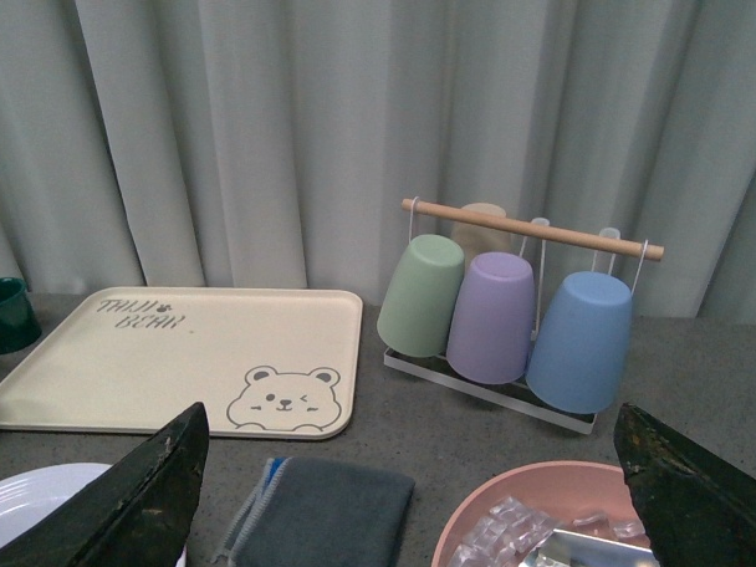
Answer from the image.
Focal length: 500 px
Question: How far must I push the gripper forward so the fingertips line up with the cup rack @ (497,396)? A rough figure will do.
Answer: about 32 cm

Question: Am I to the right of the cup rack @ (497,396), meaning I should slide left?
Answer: no

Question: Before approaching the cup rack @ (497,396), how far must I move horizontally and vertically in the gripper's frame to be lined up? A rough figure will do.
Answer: 13 cm to the right, then 26 cm down

